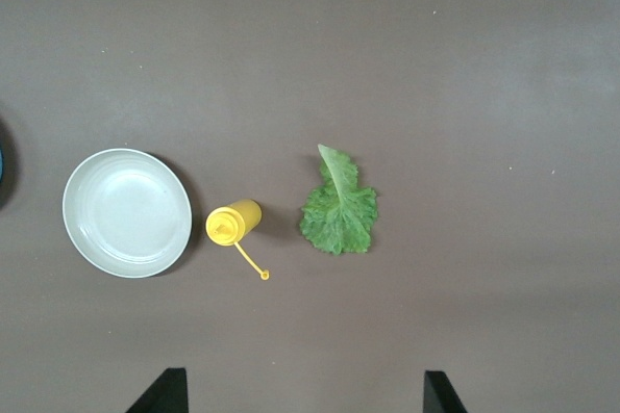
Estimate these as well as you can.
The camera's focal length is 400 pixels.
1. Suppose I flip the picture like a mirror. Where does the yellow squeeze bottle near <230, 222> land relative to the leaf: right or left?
right
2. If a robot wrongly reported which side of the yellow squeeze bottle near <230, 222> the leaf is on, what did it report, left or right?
left
